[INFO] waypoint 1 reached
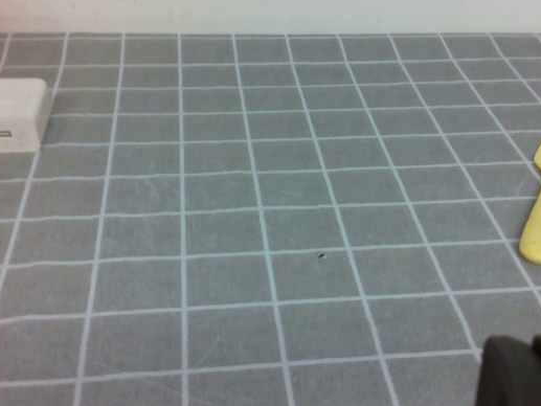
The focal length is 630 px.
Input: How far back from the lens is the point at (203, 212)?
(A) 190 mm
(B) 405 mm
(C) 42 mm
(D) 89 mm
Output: B
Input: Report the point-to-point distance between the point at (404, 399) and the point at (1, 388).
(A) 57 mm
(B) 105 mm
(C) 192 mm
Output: C
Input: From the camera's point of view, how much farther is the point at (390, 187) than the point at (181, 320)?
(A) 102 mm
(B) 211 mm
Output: A
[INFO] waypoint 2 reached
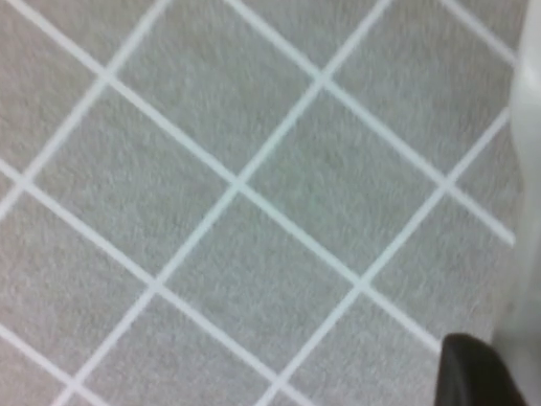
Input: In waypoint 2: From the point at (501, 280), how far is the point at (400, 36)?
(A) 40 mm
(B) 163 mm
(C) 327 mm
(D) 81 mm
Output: D
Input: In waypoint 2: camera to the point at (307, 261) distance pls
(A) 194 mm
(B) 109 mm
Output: A
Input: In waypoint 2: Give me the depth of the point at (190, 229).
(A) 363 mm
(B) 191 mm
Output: B
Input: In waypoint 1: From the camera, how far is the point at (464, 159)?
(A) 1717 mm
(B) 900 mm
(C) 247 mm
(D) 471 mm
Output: D
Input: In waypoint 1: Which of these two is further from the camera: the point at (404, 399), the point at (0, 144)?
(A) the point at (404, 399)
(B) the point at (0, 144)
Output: B
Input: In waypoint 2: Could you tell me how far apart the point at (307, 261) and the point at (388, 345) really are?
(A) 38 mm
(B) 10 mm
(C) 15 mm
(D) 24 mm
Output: A
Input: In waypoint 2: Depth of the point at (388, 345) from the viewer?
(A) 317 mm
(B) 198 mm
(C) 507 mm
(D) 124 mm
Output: B
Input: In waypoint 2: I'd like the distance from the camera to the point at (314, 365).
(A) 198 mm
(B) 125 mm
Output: A
